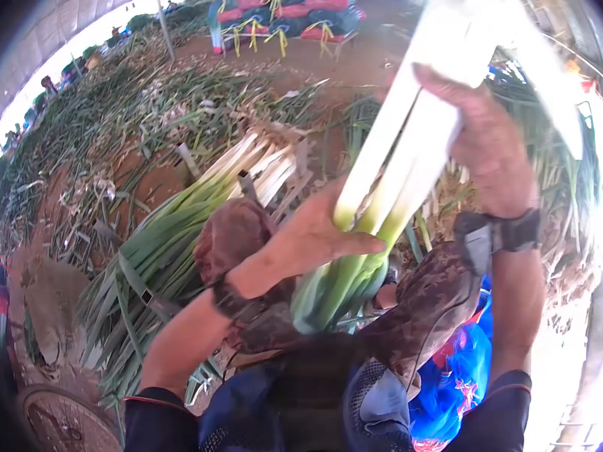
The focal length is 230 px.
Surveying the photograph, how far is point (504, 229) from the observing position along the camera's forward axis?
15.2cm

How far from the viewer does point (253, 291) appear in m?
0.24

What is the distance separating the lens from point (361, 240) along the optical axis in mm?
240

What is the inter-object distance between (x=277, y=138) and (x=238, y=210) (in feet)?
1.57

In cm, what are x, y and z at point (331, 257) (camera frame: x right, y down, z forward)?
(3.0, 3.2, 23.4)

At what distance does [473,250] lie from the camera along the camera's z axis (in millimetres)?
168

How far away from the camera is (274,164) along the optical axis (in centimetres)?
76.8

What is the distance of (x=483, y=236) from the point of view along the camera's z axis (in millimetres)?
159

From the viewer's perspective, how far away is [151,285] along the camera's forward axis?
0.46 meters

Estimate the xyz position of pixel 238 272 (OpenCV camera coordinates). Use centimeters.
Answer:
(-6.7, 4.8, 23.6)

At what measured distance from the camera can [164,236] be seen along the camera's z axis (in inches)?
20.37

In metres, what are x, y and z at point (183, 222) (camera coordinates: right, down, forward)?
(-0.323, -0.010, 0.574)

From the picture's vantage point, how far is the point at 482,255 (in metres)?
0.17
